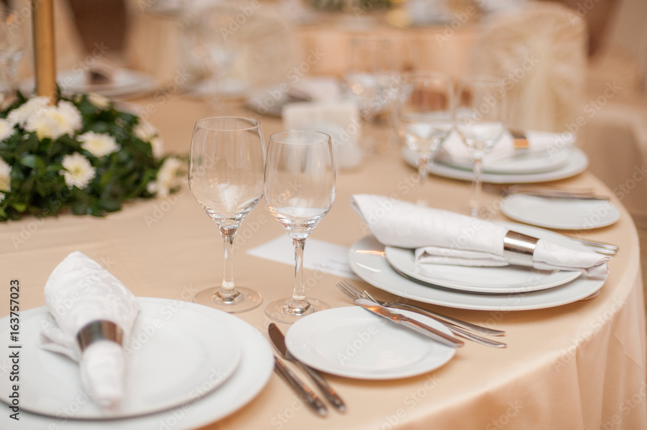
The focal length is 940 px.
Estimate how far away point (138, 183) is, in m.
1.276
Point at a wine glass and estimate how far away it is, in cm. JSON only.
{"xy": [228, 193], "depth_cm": 93.2}
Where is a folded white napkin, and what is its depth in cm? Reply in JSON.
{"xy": [459, 236], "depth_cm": 102.8}
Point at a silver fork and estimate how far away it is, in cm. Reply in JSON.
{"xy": [427, 313], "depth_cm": 93.9}
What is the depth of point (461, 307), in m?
0.943
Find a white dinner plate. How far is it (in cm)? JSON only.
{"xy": [429, 293], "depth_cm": 97.0}
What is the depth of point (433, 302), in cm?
94.7
